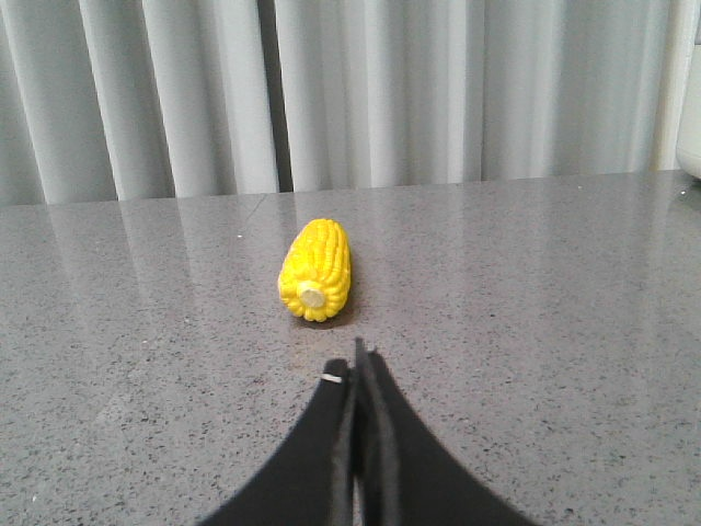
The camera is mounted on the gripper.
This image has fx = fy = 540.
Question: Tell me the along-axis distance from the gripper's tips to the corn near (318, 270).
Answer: ~24.3 cm

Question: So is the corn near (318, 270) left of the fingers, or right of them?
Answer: left

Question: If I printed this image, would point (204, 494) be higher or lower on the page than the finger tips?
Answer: lower

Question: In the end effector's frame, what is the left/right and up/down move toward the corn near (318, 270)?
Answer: left: 2.5 cm; down: 7.1 cm

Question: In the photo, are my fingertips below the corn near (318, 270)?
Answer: yes

